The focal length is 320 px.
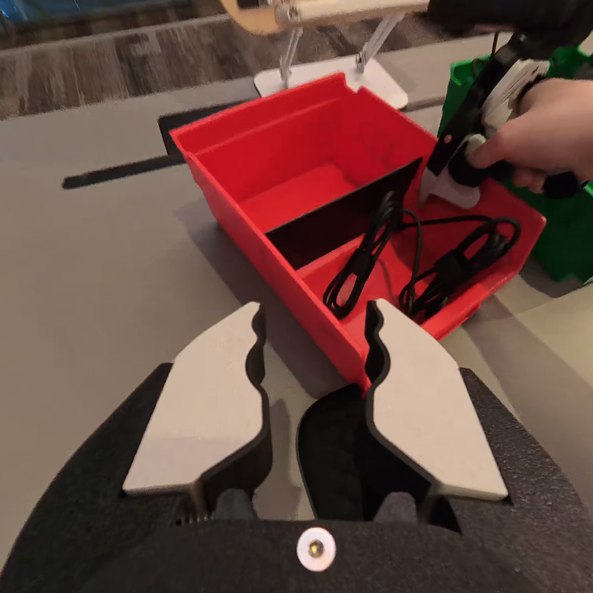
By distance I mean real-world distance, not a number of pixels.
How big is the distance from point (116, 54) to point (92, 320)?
2.503 meters

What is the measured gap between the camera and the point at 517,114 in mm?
270

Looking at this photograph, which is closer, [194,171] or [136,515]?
[136,515]

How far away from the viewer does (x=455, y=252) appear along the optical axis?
269 millimetres

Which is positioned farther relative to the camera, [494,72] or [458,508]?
[494,72]

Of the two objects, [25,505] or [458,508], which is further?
[25,505]

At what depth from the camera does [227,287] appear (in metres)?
0.364

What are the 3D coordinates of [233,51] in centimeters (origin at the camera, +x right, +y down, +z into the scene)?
(-37.0, -148.1, 215.7)

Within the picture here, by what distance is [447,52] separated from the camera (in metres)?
0.629

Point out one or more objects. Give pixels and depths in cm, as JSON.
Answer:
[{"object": "grey worktop", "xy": [64, 274], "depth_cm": 38.0}, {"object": "dark divider", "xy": [335, 217], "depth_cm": 33.2}, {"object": "red bin", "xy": [310, 143], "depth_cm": 42.4}]

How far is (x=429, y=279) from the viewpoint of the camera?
0.351 m

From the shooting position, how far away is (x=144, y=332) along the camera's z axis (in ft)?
1.108

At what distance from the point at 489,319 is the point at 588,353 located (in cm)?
10.3

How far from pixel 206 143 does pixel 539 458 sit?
37.5 cm

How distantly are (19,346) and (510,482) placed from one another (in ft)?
1.376

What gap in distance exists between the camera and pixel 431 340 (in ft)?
0.329

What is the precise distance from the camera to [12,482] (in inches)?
10.57

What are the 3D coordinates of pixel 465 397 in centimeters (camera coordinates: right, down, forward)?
(4.4, 2.6, 7.7)
